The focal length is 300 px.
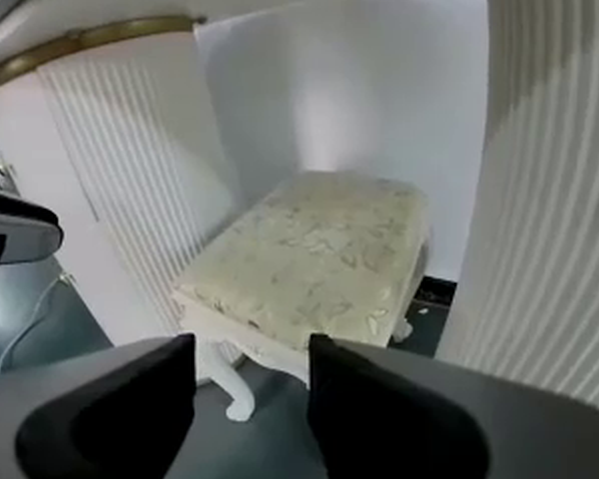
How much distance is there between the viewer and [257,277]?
0.34 meters

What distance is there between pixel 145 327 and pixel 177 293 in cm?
22.8

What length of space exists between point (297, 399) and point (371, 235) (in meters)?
0.43

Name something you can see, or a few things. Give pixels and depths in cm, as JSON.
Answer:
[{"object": "stool", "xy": [305, 251], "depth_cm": 36.8}]

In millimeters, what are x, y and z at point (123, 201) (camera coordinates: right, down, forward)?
(-259, -50, 398)

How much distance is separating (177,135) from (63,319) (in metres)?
0.84

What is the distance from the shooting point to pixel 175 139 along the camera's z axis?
429mm

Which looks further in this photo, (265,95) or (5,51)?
(265,95)

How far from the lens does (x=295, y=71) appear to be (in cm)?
62.6

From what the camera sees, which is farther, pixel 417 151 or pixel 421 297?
pixel 421 297

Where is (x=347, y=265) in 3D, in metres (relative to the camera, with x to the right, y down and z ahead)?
(0.054, 0.030, 0.348)

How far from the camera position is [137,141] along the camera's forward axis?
0.38 meters

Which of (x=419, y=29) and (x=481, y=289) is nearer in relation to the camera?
(x=481, y=289)

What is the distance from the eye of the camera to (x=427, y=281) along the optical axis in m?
0.77

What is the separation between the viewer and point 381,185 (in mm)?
472

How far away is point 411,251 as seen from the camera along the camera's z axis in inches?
14.62

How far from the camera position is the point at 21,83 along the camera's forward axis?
24.2 centimetres

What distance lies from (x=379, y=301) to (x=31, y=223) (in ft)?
0.99
